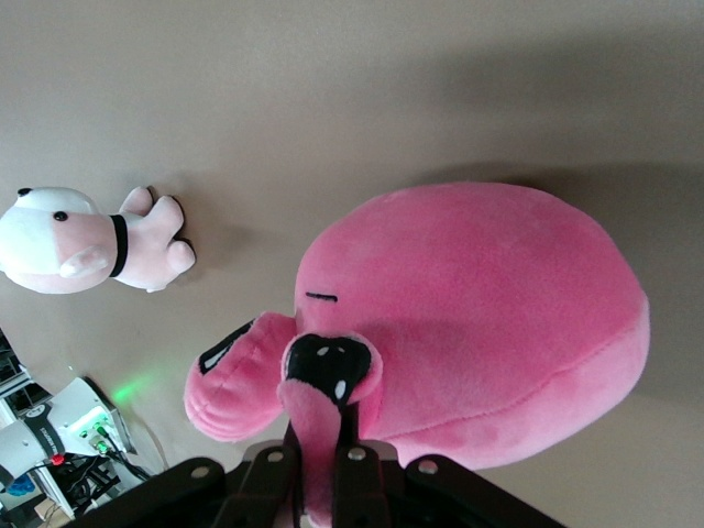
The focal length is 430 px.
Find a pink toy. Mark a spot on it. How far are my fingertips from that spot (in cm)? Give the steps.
Where the fingertips would meet: at (326, 420), depth ~ 16.4 cm
Pink toy: at (473, 310), depth ~ 18.4 cm
Forward = object depth - fingertip depth = 18.4 - 16.4 = 2.0 cm
Right of the fingertips ~ 6.2 cm
Down from the fingertips ~ -4.0 cm
Distance = sqrt(forward**2 + right**2 + down**2) = sqrt(2.0**2 + 6.2**2 + (-4.0)**2) = 7.6 cm
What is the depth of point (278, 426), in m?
0.505
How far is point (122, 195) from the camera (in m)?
0.576
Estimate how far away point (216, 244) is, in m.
0.500
